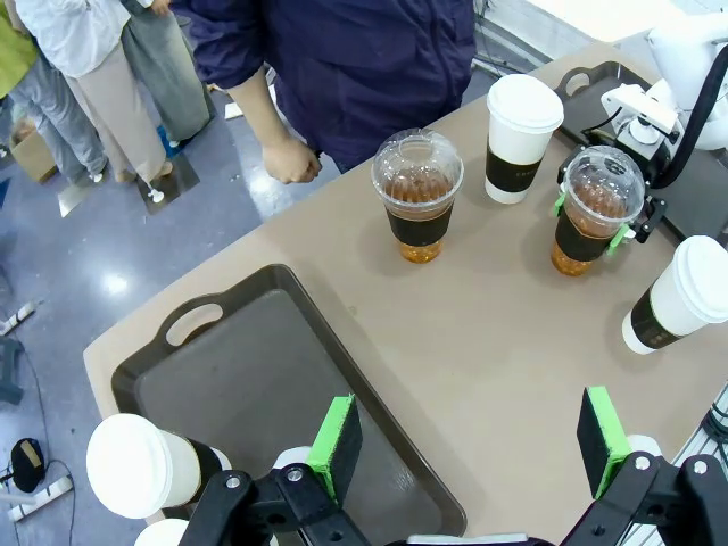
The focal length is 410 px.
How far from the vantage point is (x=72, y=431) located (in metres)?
1.31

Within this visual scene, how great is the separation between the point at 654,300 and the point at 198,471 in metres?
0.48

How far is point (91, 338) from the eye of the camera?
4.894 ft

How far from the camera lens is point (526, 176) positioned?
48.3cm

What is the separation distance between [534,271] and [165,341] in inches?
18.94

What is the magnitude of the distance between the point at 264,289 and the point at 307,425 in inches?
7.09

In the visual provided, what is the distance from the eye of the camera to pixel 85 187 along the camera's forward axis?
1.91 meters

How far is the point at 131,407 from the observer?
0.46 meters

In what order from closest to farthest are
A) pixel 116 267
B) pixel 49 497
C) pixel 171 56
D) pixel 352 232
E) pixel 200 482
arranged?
pixel 200 482 < pixel 352 232 < pixel 49 497 < pixel 171 56 < pixel 116 267

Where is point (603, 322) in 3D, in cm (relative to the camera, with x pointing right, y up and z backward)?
(30.0, -5.4, -45.4)

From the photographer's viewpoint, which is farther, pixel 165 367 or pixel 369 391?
pixel 165 367

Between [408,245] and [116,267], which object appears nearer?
[408,245]

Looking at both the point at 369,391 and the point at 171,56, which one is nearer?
the point at 369,391

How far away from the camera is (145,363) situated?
0.48m

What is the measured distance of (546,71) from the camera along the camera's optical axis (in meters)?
0.67

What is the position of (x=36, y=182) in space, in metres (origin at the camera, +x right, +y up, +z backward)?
(-2.127, 0.628, -2.028)

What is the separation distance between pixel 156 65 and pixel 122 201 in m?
0.72

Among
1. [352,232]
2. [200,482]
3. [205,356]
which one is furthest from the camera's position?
[352,232]

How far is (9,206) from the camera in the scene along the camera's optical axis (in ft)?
6.53

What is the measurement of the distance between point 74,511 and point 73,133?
1.76 metres

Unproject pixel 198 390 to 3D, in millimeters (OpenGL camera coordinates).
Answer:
(-204, -138, -470)

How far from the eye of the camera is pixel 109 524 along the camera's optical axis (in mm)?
1144

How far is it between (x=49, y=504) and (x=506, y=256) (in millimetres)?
1915
